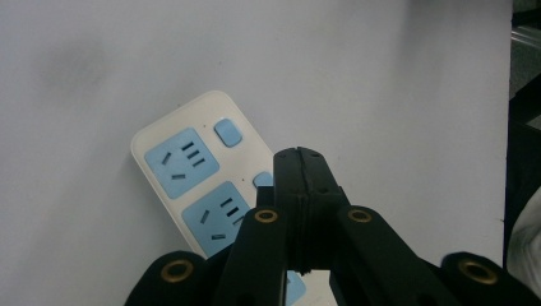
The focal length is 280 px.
pixel 384,109 depth value	0.22 m
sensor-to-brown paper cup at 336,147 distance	not in frame
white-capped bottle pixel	white-capped bottle not found
pixel 490,227 vs pixel 368,23 nearer camera	pixel 490,227
power strip (x, y)	181,158
